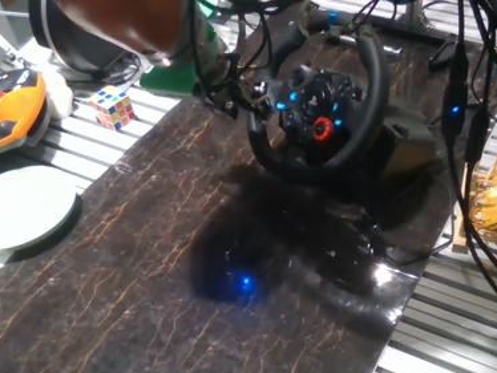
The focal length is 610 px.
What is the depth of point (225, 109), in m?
0.992
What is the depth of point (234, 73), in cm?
87.3
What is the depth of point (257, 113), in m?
0.964
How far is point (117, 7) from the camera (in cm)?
62.5
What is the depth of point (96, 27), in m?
0.654
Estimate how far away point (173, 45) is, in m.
0.726
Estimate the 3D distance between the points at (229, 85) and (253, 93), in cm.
4.7
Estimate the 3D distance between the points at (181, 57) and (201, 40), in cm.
3.4
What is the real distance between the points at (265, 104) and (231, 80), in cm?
6.8
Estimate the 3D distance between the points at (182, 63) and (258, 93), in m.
0.157
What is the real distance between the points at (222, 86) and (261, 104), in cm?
7.5
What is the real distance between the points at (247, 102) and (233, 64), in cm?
8.3
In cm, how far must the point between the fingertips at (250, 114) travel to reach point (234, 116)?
2.7
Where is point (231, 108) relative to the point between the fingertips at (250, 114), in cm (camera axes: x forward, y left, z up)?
-1.0, 3.0, 0.9
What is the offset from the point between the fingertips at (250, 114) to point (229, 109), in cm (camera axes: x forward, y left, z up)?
-1.7, 3.3, 0.5
